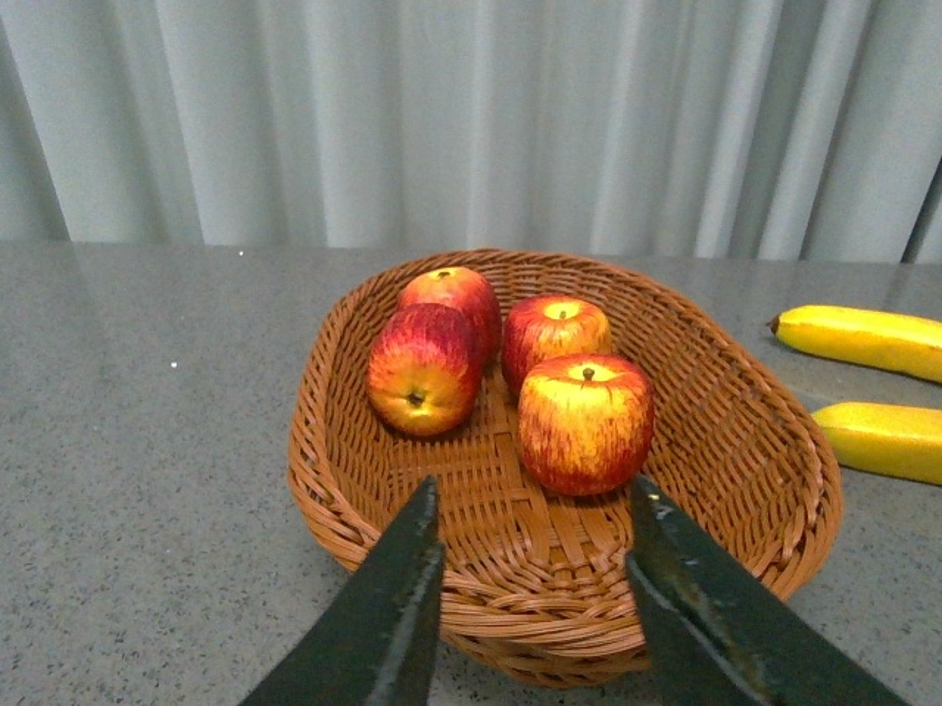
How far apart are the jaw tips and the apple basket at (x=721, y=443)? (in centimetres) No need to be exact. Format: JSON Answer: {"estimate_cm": 23}
